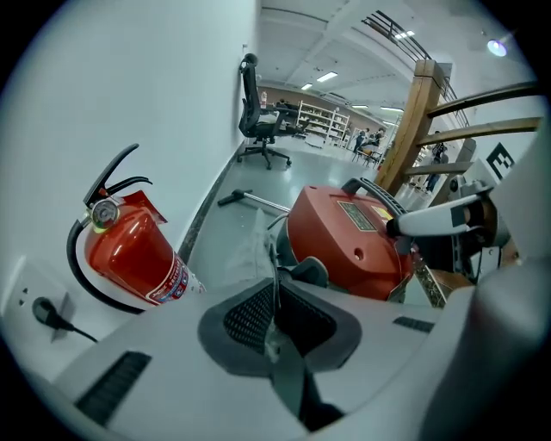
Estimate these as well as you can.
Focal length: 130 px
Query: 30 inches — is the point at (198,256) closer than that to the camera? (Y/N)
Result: Y
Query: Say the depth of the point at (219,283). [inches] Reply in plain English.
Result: I'd say 17.3 inches.
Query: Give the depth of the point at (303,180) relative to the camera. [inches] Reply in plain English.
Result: 51.8 inches.
